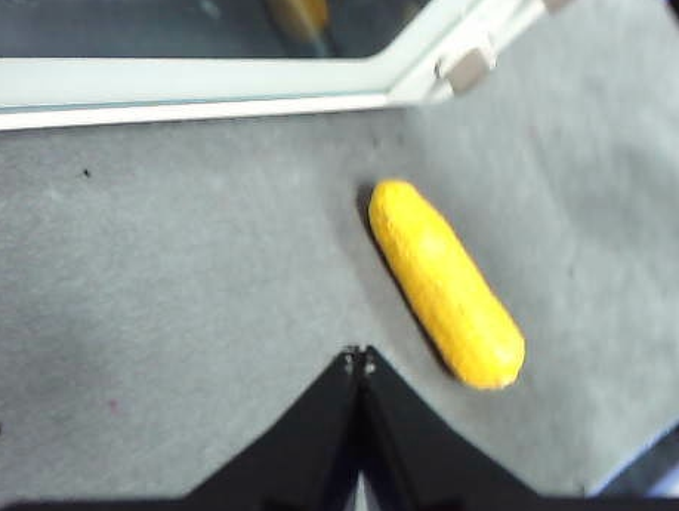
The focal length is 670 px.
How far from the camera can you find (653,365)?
1.640 ft

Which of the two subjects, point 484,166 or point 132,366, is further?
point 484,166

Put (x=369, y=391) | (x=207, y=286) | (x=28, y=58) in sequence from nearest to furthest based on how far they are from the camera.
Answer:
(x=369, y=391) → (x=28, y=58) → (x=207, y=286)

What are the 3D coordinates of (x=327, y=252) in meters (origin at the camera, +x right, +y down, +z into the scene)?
(-0.007, -0.002, 0.376)

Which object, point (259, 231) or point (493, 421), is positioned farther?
point (493, 421)

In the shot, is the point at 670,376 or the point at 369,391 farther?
the point at 670,376

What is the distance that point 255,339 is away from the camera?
328 millimetres

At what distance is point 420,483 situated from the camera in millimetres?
82

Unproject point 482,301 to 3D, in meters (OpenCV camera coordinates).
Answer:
(0.079, 0.025, 0.370)

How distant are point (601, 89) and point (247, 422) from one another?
0.519 m

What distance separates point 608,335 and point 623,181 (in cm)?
18.1

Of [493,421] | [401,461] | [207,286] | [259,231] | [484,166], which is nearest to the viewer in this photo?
[401,461]

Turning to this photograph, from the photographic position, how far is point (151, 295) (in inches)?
12.23

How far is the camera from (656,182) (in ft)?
2.076

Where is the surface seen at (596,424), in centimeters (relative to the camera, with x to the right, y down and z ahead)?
(16.7, 10.9, 43.7)

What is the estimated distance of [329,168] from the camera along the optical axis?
1.331ft

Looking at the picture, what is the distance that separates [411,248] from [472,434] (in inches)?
4.32

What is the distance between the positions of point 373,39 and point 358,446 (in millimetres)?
274

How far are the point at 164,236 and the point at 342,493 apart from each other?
9.66 inches

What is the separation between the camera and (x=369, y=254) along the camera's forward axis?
0.393 metres

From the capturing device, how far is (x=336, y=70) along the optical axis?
0.361m

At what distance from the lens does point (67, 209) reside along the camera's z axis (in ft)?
1.006

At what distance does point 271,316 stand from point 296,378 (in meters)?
0.033
